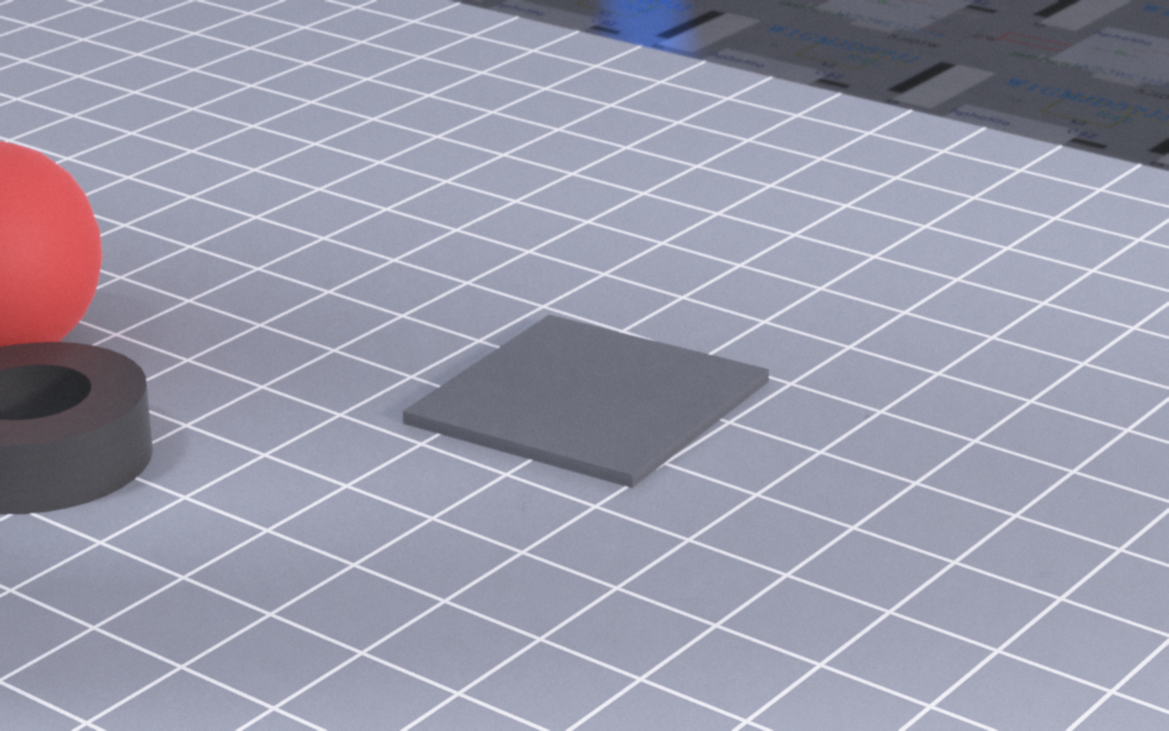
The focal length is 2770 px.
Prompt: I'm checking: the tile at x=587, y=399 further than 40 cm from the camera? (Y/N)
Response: Y.

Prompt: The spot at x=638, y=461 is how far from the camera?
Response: 69.2 cm.

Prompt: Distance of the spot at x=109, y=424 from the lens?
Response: 68.3 cm.

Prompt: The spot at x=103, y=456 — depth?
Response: 68.4 cm.

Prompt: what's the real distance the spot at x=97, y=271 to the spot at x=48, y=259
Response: 2.2 cm.

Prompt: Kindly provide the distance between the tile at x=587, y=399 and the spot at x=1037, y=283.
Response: 15.1 cm.

